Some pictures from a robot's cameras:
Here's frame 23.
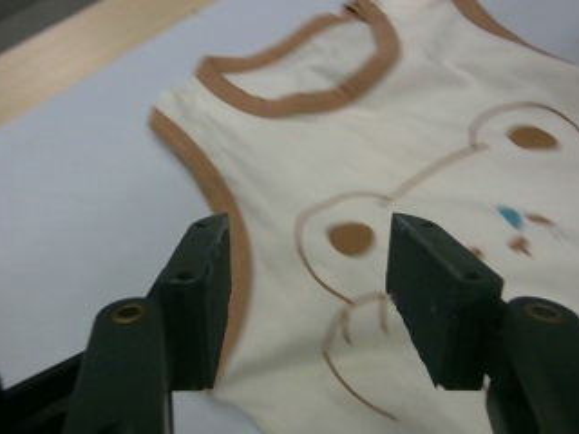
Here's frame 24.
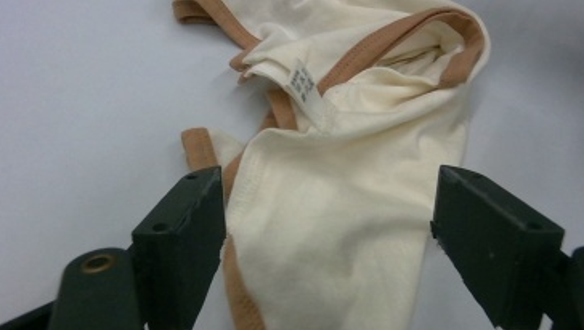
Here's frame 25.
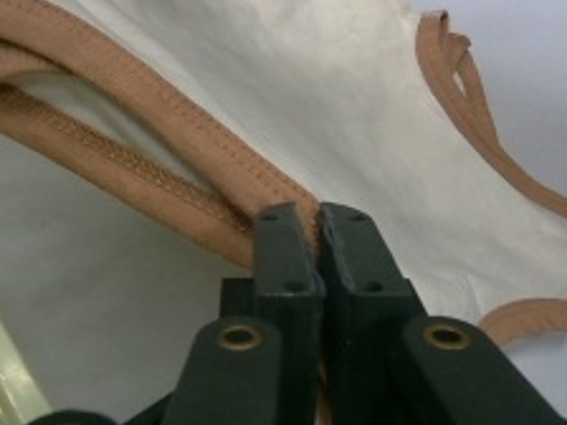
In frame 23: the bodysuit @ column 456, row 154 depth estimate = 0.20 metres
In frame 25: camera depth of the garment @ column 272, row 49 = 0.25 metres
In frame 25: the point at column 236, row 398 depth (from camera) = 0.06 metres
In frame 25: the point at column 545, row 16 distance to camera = 0.37 metres
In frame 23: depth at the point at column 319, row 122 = 0.22 metres
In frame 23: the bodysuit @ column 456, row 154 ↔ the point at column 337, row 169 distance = 0.06 metres
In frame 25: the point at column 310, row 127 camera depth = 0.23 metres
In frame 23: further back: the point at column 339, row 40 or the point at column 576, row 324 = the point at column 339, row 40
